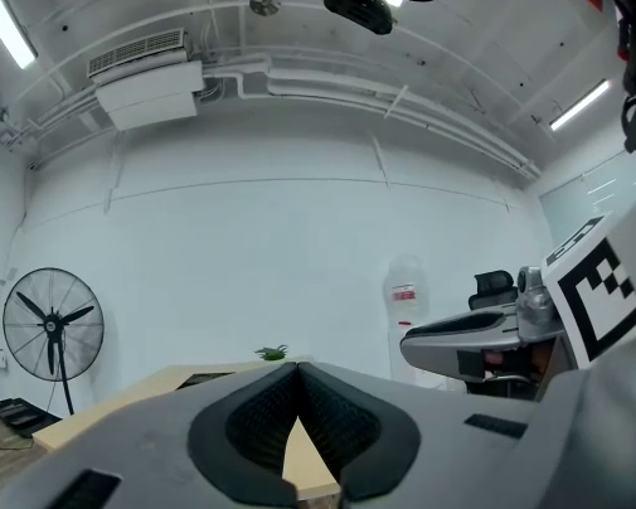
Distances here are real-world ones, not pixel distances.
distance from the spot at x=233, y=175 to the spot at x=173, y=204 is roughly 0.54 m
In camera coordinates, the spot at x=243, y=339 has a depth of 1.10 m.
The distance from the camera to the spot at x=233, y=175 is 1.41 m.
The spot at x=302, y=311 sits 1.25 m from the camera.
